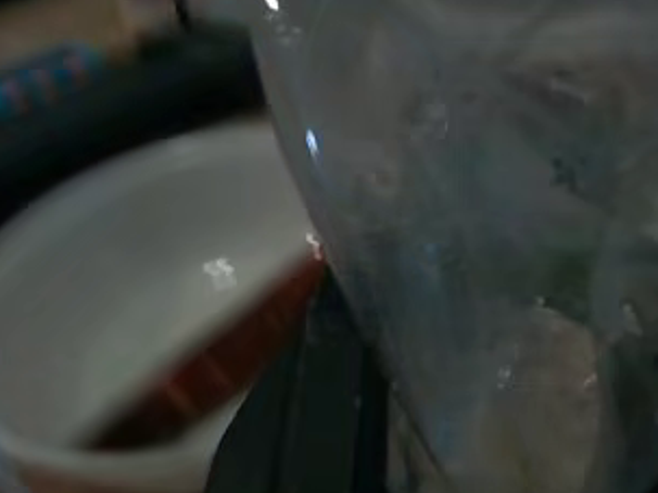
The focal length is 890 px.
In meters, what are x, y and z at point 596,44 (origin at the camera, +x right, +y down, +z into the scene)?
(0.029, -0.022, 0.091)

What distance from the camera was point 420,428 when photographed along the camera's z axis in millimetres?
76

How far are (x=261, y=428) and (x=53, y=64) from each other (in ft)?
1.760

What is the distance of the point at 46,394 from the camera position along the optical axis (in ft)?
0.988

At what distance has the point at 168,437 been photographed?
0.278 m

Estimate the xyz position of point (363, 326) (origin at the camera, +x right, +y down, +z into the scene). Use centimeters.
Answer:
(0.3, 0.7, 7.8)

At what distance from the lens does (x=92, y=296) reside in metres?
0.334

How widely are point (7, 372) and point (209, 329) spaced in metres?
0.063

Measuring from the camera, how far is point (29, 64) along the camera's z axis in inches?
23.70

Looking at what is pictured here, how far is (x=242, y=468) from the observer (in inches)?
2.86

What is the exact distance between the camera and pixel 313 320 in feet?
0.263

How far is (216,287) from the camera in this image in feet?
1.115

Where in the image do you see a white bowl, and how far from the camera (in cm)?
(140, 302), 34.0 cm
